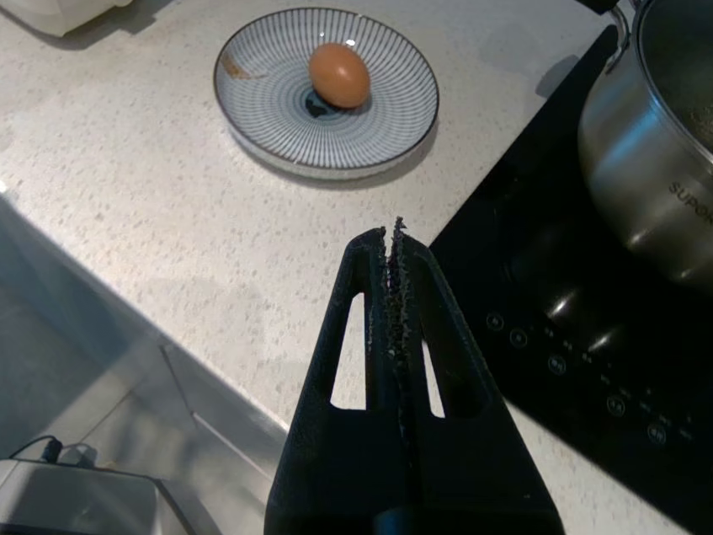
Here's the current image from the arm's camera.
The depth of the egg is 42.7 cm.
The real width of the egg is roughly 4.7 cm.
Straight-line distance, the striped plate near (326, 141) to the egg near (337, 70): 5.6 cm.
